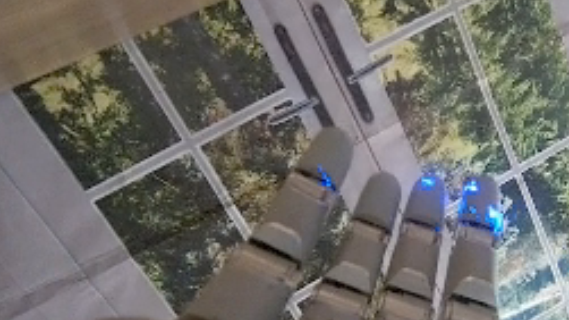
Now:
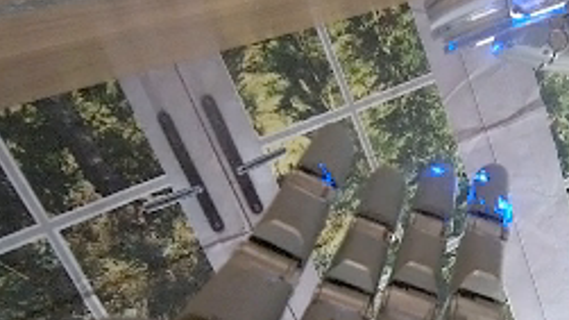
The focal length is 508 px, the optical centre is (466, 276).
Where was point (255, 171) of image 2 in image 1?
[364, 80]
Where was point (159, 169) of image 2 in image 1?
[279, 82]
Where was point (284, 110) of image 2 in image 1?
[389, 14]
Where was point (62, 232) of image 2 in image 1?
[202, 147]
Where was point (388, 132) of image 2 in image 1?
[491, 30]
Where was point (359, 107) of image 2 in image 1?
[461, 5]
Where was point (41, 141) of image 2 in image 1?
[179, 62]
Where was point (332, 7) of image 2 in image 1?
out of view
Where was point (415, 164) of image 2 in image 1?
[519, 63]
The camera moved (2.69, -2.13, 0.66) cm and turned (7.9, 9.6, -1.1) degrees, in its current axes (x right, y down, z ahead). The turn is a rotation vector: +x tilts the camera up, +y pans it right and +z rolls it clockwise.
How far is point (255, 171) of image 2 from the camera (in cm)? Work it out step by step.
Same point in image 1: (364, 80)
Lens distortion: small, but non-square pixels can throw off triangulation
Estimated depth: about 56.9 cm
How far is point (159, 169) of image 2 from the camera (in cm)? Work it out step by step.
Same point in image 1: (279, 82)
Lens distortion: small, but non-square pixels can throw off triangulation
Estimated depth: about 52.8 cm
